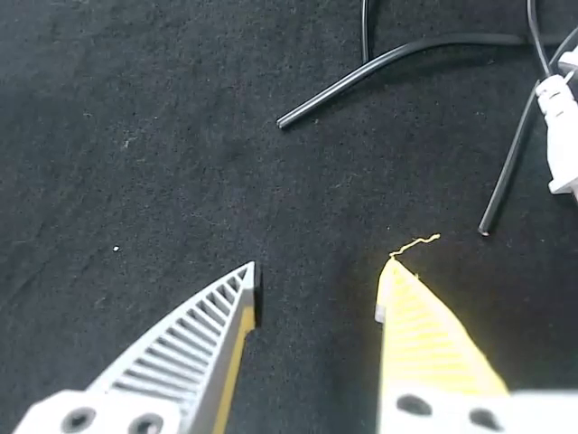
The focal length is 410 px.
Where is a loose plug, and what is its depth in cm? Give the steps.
Position in the image: (559, 148)
Endpoints: (553, 76), (569, 192)
Span in the image = sqrt((569 - 553)^2 + (192 - 76)^2) = 117 px
Real span: about 4.1 cm
Distance = focal length * real span / span in the image = 410 * 4.1 / 117 = 14.4 cm
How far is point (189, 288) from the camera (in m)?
0.164
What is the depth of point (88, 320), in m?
0.171
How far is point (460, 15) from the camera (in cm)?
16.9
